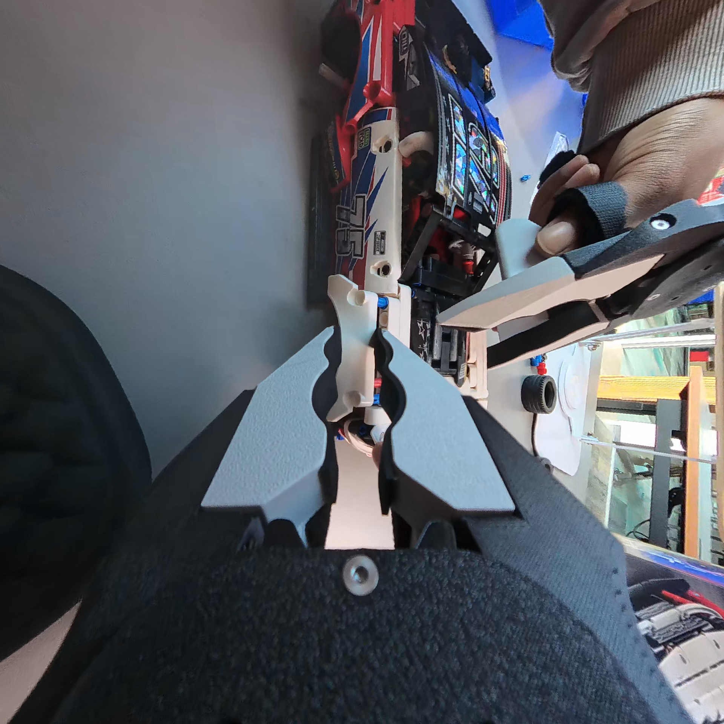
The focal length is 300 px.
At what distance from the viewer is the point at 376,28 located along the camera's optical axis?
0.15 m

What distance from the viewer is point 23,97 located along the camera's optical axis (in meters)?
0.11

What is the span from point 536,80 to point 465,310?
1.426 feet

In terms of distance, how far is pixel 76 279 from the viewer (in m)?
0.11

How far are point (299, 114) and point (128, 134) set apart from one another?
0.09m

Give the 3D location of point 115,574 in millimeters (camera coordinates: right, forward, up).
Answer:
(-43, 53, -37)

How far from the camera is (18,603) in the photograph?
90 millimetres

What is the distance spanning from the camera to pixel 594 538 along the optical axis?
0.192ft

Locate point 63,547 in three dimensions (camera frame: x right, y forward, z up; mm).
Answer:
(-95, 97, -59)

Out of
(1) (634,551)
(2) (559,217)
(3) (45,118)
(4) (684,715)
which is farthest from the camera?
(1) (634,551)

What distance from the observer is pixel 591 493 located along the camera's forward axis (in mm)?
2722

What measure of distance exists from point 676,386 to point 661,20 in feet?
8.30

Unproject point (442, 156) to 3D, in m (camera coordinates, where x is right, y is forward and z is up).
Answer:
(0.038, 0.144, 0.098)

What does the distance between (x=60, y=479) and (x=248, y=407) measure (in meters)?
0.07

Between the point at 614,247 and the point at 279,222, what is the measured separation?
16.1 cm

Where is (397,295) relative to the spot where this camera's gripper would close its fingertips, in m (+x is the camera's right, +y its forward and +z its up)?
(0.018, 0.002, 0.019)

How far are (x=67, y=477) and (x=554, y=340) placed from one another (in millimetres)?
251

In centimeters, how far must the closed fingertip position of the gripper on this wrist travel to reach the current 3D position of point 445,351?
5.6

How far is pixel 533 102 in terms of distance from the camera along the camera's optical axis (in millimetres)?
380

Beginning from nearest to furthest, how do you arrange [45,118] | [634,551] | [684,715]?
[684,715] → [45,118] → [634,551]

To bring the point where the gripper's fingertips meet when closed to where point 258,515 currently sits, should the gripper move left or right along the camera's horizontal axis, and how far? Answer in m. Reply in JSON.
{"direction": "left", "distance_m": 0.021}

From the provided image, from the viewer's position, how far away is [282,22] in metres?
0.17

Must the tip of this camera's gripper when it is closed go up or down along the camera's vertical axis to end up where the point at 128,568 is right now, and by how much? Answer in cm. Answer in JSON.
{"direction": "down", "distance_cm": 5.1}

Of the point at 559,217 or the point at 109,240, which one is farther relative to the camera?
the point at 559,217

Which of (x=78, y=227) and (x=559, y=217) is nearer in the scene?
(x=78, y=227)

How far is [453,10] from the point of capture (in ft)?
0.57

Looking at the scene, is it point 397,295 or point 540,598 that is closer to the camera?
point 540,598
